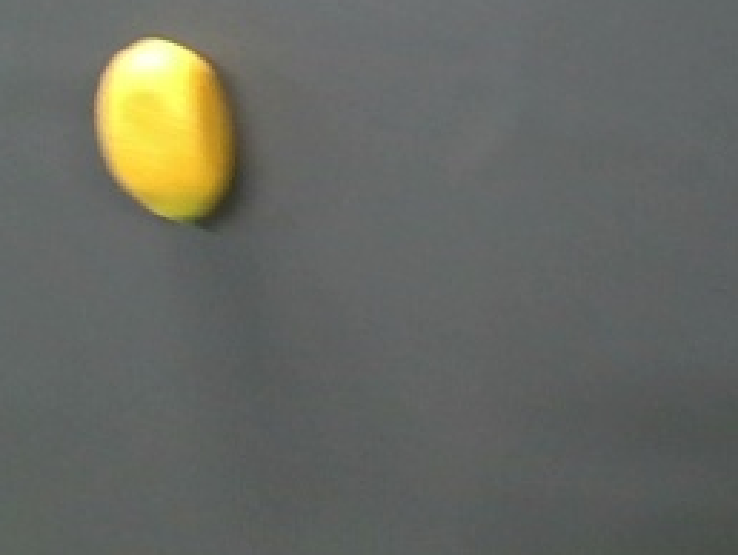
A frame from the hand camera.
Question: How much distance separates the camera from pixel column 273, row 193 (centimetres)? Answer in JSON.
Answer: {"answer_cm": 55.2}

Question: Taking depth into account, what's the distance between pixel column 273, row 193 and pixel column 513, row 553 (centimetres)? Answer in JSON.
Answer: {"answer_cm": 22.0}

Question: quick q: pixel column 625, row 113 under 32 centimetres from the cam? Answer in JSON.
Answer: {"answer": false}

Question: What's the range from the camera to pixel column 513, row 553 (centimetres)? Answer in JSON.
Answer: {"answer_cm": 56.7}

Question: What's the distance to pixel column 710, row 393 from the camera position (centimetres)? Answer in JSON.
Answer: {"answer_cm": 53.2}

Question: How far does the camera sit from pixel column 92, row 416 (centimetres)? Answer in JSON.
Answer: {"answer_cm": 59.7}

